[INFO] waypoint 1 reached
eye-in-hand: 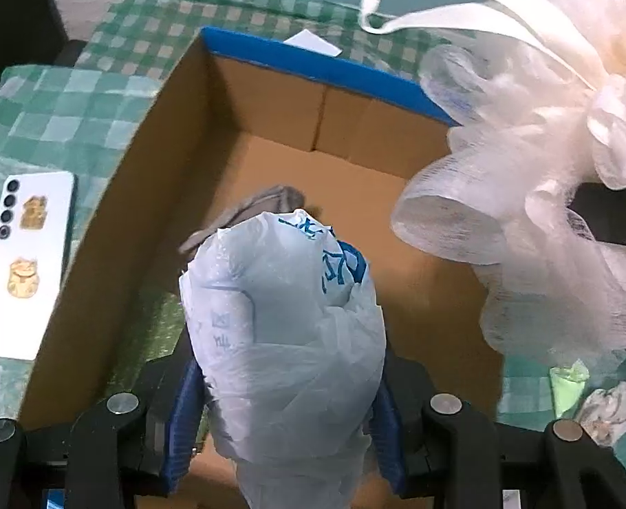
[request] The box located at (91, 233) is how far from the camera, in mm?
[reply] 198 millimetres
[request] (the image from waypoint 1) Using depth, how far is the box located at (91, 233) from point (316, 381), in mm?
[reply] 164 millimetres
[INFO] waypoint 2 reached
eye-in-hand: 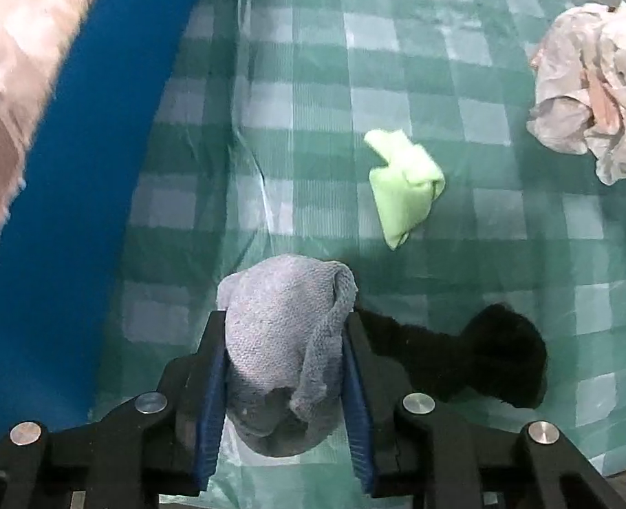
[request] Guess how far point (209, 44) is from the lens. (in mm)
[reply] 229 millimetres
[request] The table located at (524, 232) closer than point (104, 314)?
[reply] no
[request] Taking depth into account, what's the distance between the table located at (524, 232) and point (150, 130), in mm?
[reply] 226 millimetres
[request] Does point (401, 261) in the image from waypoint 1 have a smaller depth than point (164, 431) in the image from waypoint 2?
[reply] no
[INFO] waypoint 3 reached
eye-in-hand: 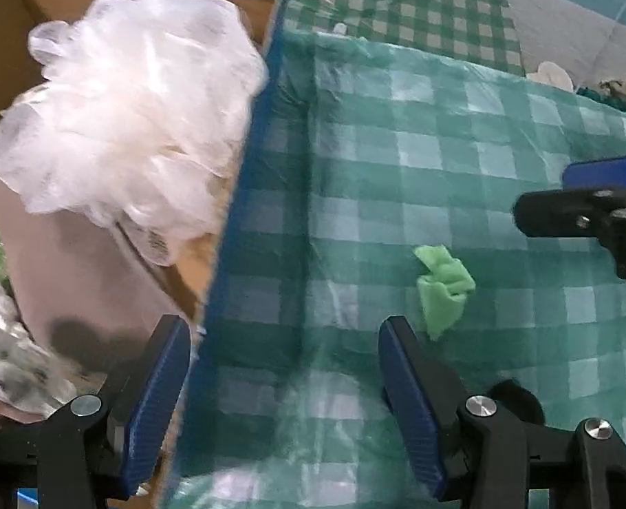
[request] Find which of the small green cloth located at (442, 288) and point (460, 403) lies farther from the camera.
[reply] the small green cloth located at (442, 288)
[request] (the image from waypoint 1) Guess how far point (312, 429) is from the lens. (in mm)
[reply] 91 millimetres
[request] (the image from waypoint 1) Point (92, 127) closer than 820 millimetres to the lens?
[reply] yes
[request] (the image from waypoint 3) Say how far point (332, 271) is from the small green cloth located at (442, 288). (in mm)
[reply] 73 millimetres
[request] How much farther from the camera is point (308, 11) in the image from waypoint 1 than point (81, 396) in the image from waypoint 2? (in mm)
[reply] 663 millimetres
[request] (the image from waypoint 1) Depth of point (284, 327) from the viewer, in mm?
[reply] 89 millimetres
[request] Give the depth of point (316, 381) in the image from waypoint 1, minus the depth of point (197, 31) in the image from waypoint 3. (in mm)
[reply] -90 millimetres
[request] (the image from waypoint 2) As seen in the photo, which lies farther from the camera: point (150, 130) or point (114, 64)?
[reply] point (150, 130)
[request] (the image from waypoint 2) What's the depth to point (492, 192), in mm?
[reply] 234 millimetres
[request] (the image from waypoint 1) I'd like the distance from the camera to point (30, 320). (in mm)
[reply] 266 millimetres
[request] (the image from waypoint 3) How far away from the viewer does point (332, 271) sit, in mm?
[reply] 281 millimetres
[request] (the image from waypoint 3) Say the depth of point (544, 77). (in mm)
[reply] 911 millimetres
